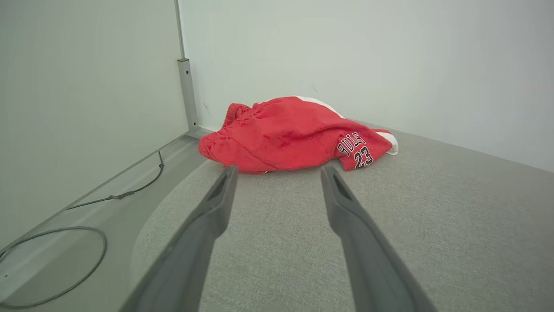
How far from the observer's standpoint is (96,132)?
0.579m

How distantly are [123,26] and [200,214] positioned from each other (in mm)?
728

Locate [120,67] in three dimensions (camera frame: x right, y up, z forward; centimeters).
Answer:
(-44.6, 23.9, 58.8)

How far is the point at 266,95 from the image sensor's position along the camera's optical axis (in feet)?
2.549

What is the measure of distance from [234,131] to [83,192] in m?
0.577

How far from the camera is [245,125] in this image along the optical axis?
1.067 feet

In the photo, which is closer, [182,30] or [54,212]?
[54,212]

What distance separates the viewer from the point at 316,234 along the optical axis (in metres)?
0.251

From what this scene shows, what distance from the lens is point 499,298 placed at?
20.1 cm

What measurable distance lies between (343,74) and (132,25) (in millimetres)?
633

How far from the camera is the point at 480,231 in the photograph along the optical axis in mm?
255

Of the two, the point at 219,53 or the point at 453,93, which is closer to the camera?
the point at 453,93

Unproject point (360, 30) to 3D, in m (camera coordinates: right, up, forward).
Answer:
(0.231, 0.329, 0.570)

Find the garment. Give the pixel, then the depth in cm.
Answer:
(294, 134), 30.5 cm

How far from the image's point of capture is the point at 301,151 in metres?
0.310

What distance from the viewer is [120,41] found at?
0.567 meters

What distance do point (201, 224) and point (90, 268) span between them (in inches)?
26.89

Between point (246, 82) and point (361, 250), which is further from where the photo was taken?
point (246, 82)
